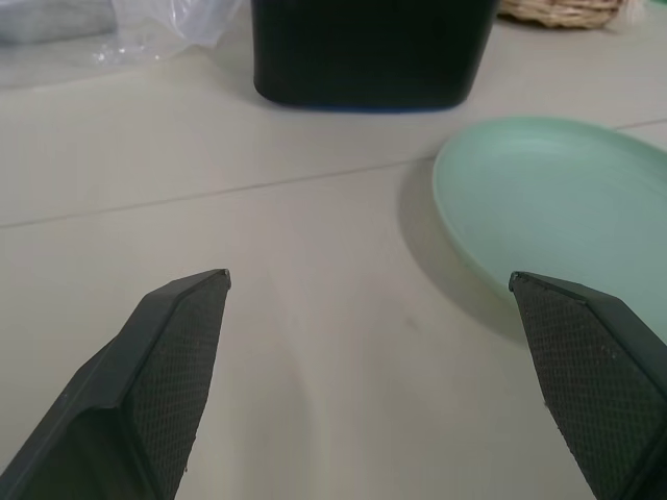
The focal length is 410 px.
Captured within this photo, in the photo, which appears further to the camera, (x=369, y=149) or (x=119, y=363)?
(x=369, y=149)

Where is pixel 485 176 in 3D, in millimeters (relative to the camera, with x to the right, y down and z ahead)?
(102, -51, 277)

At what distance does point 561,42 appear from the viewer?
0.464m

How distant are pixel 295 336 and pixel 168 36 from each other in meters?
0.303

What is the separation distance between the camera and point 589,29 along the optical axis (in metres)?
0.492

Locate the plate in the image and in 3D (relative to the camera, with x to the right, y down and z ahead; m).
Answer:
(562,199), at (0.151, -0.035, 0.270)

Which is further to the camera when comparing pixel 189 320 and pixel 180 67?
pixel 180 67

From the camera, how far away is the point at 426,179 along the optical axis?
0.938 ft

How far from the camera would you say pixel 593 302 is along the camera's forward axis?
0.074 metres

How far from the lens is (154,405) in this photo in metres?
0.063

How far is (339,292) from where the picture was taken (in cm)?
21.5

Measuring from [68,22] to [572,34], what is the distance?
1.776 ft

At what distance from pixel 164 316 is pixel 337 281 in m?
0.153

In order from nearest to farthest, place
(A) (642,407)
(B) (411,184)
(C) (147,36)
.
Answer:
(A) (642,407)
(B) (411,184)
(C) (147,36)

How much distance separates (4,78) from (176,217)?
24.3cm

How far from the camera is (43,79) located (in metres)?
0.350

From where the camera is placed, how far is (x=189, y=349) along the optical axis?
76 mm

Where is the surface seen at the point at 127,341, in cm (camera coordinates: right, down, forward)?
(-3.3, 1.4, 6.6)
